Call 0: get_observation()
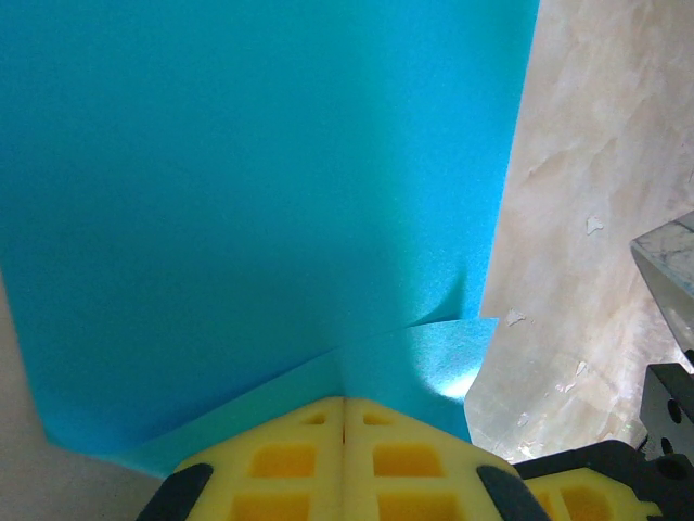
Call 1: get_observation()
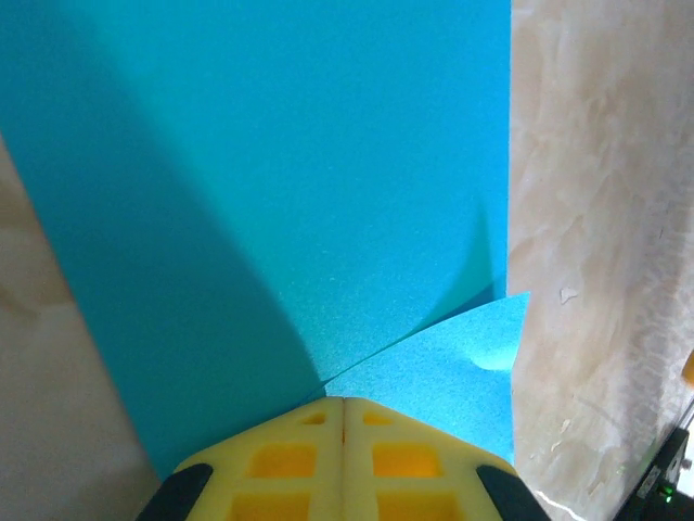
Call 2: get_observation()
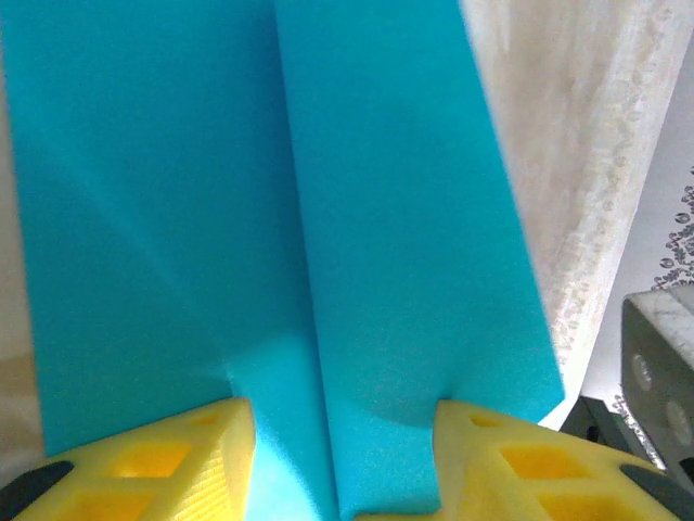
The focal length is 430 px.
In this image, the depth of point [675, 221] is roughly 53.6 cm.
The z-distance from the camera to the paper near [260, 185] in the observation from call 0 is 6.7 cm.
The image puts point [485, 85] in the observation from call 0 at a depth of 9.4 cm.
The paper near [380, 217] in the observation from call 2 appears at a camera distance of 8.5 cm.
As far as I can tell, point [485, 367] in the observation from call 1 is 13.2 cm from the camera.
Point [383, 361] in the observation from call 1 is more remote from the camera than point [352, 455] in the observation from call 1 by 3.3 cm.
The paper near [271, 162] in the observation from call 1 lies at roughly 7.1 cm from the camera.
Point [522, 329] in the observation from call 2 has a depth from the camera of 9.4 cm.
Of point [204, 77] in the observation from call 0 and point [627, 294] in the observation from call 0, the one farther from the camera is point [627, 294] in the observation from call 0.
